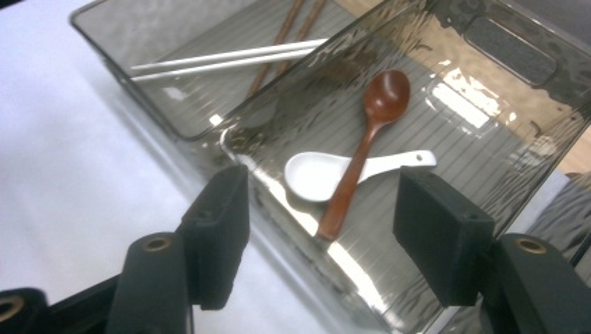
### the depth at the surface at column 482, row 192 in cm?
Estimated at 25.9 centimeters.

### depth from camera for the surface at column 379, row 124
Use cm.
I'd estimate 26.8 centimeters.

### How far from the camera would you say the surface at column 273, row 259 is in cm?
The camera is 23.1 centimeters from the surface at column 273, row 259.

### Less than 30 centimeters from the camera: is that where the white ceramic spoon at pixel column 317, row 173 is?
Yes

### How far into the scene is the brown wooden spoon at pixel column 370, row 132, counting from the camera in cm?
Roughly 26.1 centimeters from the viewpoint.

